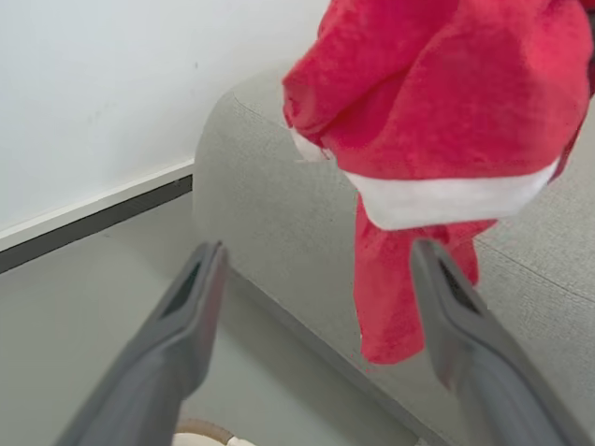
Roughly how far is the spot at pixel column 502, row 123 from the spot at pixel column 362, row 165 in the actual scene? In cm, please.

4.6

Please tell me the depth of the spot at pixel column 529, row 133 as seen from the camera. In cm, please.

13.1

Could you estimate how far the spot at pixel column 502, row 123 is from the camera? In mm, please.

133

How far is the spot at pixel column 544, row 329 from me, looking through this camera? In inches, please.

14.8

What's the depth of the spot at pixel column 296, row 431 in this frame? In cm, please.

57.7

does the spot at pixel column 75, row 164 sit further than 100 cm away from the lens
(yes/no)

no

